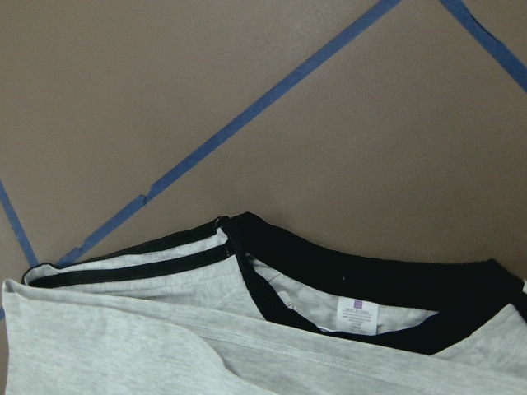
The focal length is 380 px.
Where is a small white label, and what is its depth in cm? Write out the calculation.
Position in the image: (357, 311)
Endpoints: (336, 313), (377, 319)
Size in pixels = √((377 - 336)² + (319 - 313)²) = 41 px
Actual size ≈ 2.6 cm
Depth = focal length · actual size / size in pixels = 380 · 2.6 / 41 = 24.1 cm
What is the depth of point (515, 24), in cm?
24.1
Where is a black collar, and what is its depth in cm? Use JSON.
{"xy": [346, 271], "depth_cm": 25.6}
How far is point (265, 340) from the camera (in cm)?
26.5
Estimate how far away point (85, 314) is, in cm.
31.1
